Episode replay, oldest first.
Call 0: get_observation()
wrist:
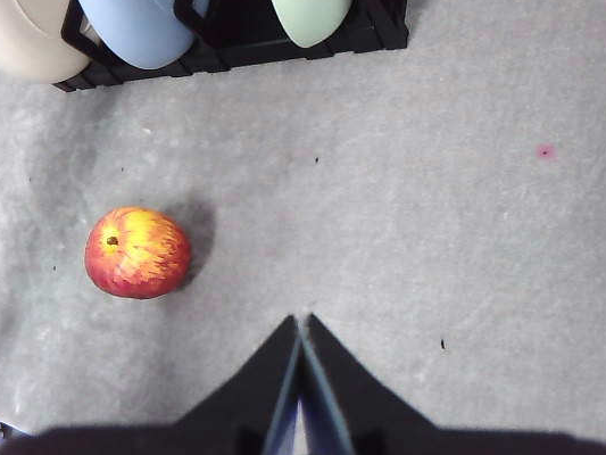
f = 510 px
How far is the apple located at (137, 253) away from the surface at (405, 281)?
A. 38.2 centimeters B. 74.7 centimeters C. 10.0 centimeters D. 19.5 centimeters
D
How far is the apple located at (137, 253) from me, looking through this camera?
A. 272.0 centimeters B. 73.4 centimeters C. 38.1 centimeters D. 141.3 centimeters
C
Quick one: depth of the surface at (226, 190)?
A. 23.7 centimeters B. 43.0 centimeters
B
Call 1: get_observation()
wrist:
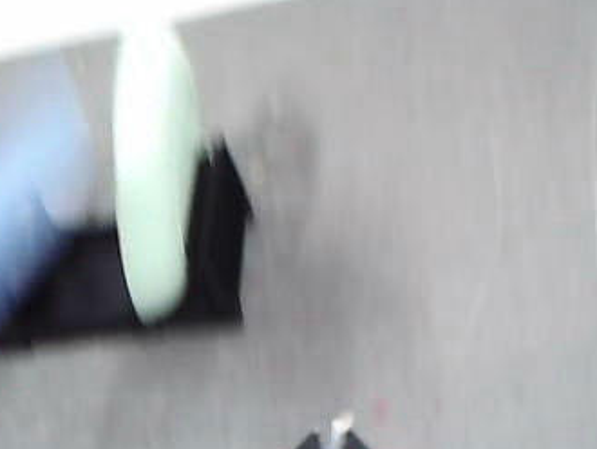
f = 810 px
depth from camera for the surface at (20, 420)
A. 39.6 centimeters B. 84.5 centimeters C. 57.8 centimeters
C
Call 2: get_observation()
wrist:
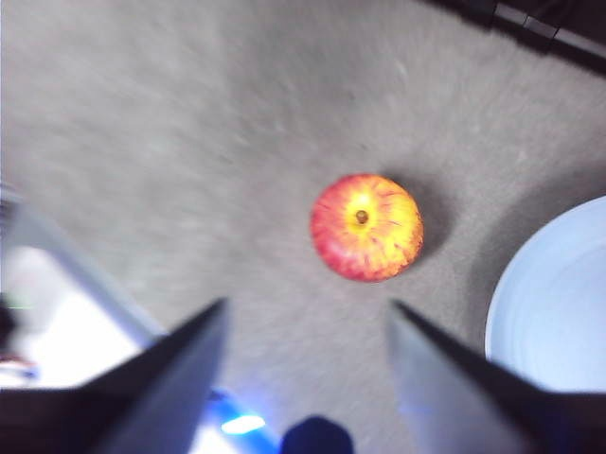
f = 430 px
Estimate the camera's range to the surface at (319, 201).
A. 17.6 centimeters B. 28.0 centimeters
B
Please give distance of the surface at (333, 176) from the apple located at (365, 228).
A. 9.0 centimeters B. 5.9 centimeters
A
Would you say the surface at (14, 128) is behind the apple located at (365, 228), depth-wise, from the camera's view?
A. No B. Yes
B
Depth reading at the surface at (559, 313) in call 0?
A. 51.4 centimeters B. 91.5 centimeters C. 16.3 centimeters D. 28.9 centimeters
D
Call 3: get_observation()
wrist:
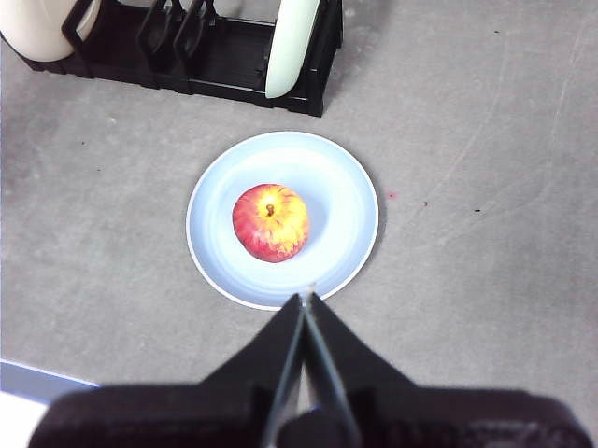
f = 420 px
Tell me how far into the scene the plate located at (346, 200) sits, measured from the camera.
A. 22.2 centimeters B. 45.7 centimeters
B
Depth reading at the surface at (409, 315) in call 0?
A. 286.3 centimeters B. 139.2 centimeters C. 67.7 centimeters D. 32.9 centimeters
D
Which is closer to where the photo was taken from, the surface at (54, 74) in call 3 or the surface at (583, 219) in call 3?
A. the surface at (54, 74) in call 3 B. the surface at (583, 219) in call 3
B
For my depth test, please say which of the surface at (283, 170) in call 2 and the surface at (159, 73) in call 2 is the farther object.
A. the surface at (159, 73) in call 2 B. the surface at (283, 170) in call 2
A
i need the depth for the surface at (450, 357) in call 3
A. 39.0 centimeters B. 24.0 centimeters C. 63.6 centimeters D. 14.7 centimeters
A
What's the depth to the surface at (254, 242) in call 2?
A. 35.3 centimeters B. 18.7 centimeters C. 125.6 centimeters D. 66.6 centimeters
A
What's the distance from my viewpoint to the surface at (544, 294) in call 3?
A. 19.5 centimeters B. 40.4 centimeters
B
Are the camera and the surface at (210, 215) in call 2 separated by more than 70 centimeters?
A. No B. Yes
A
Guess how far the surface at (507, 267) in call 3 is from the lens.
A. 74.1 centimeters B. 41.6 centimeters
B
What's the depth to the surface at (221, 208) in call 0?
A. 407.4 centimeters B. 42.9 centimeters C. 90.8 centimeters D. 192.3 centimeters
B
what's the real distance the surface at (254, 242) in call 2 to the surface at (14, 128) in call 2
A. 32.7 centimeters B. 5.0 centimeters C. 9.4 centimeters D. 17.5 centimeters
A
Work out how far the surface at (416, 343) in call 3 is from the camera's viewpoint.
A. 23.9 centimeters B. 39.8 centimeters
B
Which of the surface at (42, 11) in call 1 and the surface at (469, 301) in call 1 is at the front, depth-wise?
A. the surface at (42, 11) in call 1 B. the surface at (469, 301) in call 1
B
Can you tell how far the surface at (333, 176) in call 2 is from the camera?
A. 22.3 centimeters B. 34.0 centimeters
B
